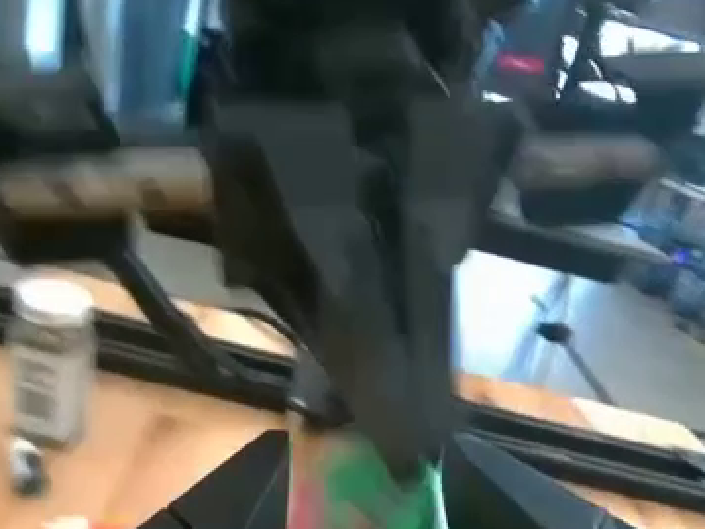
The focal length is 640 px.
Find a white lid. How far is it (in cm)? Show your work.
Pixel: (52, 299)
Endpoints: (15, 298), (93, 305)
Span in pixels = sqrt((93 - 15)**2 + (305 - 298)**2) = 78 px
True span ~ 4.9 cm
Distance = focal length * true span / span in pixels = 640 * 4.9 / 78 = 40.2 cm
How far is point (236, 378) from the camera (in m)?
0.555
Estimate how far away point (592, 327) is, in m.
3.865
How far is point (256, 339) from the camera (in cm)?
66.5
